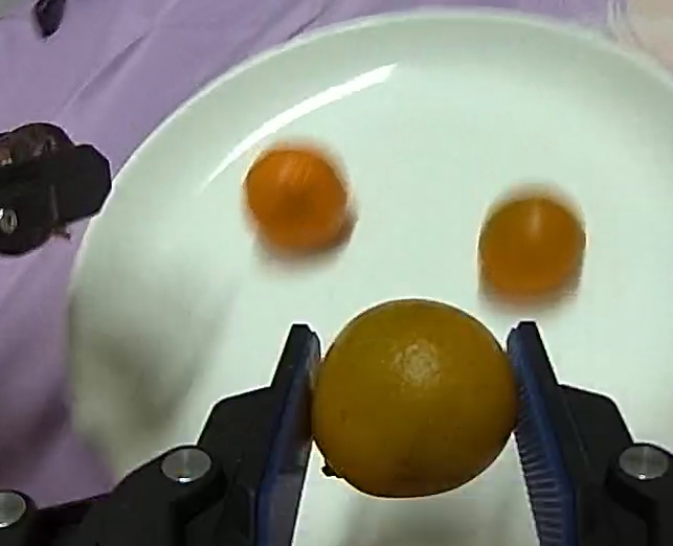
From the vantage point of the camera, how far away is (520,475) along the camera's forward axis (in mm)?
186

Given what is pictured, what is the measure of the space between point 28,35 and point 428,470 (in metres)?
0.528

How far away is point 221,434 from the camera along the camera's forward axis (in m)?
0.093

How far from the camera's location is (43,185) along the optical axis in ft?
0.450

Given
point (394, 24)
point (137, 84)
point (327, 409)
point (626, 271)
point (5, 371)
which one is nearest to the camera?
point (327, 409)

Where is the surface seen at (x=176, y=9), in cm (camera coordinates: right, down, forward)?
(-12.0, -18.5, 42.9)

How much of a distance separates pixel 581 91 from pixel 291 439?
21.8cm

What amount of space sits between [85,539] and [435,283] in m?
0.177

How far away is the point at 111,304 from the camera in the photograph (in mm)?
244

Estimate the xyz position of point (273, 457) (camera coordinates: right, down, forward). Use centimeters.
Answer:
(-0.9, 2.6, 8.7)

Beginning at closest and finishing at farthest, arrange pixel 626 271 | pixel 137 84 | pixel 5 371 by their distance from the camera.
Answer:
1. pixel 626 271
2. pixel 5 371
3. pixel 137 84

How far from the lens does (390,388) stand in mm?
102

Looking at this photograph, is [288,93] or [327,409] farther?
[288,93]

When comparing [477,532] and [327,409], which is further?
[477,532]

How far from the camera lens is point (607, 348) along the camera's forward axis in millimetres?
200

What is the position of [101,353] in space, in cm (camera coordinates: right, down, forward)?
(-8.7, 3.1, 22.8)

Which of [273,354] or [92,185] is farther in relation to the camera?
[273,354]

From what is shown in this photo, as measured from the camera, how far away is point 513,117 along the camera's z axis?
268mm

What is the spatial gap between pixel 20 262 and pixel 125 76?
0.146 metres

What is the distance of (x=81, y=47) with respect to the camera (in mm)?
442

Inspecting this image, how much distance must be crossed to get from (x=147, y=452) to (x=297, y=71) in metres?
0.186

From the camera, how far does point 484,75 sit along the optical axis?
27.9 centimetres

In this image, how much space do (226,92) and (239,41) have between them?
0.104m
